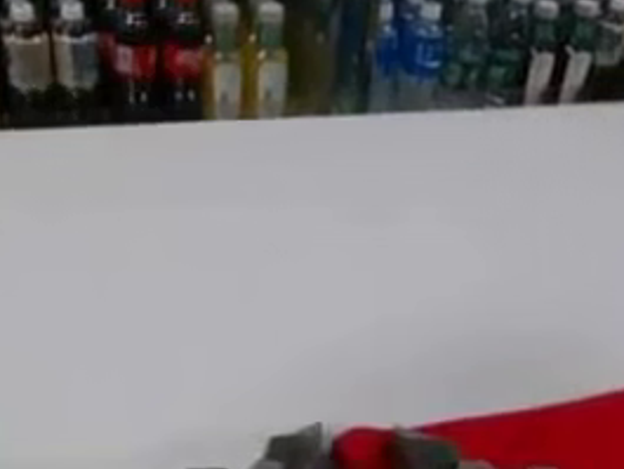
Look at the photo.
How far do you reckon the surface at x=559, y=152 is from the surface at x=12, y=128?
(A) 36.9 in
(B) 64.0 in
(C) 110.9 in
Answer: A
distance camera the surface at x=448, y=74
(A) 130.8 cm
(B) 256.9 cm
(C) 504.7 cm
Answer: A
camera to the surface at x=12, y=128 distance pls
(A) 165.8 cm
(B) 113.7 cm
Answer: B
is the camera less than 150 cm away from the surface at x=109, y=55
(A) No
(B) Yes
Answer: B
